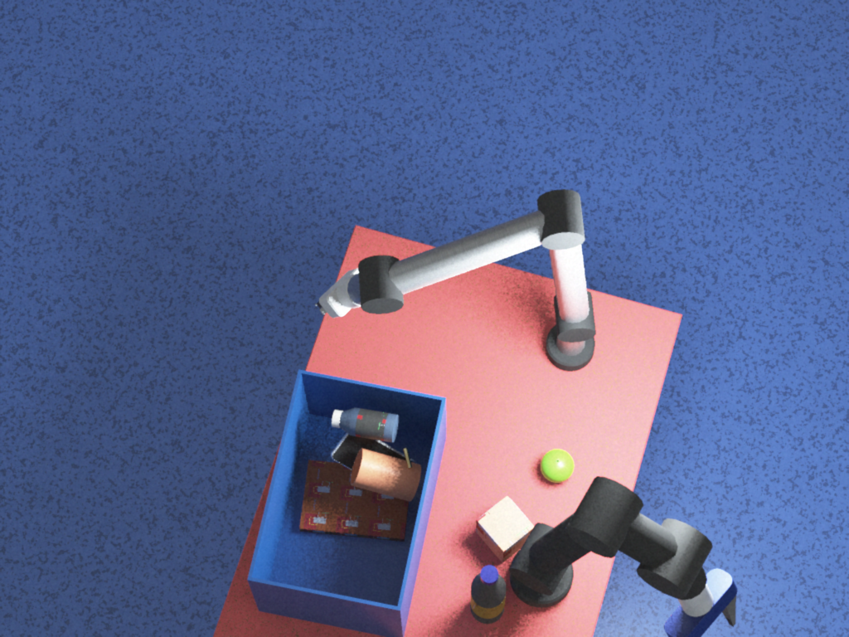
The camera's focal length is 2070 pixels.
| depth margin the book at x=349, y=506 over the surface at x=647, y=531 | 0.5m |
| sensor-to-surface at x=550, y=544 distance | 3.4m |
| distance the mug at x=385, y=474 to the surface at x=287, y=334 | 1.1m |
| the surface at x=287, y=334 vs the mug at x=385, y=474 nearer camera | the mug at x=385, y=474 |
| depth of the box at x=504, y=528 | 3.6m |
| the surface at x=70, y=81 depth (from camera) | 4.9m |
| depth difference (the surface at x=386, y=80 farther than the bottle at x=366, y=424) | 1.3m |
